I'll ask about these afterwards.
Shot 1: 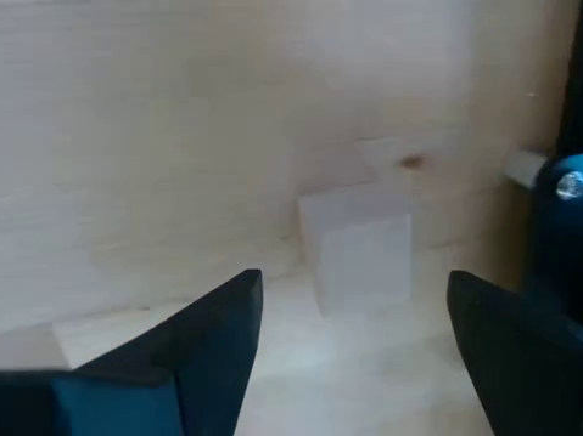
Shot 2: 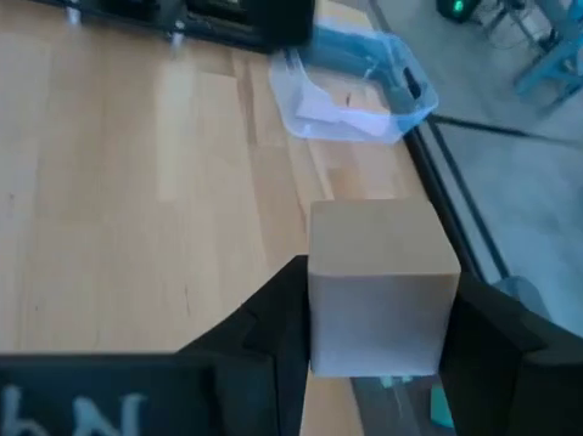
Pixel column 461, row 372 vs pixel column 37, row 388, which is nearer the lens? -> pixel column 37, row 388
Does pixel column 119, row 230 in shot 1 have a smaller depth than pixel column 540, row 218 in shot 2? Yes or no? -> yes
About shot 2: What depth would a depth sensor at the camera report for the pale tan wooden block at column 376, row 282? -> 7.5 cm
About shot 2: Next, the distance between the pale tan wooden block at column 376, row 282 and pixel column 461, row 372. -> 2.5 cm
